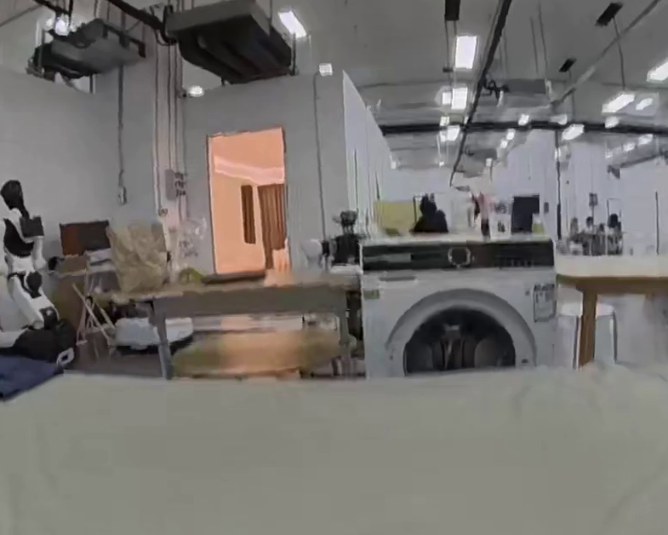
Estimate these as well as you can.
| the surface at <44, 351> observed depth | 11 feet |
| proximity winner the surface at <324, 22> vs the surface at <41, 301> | the surface at <41, 301> |
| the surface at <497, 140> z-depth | 26 feet |
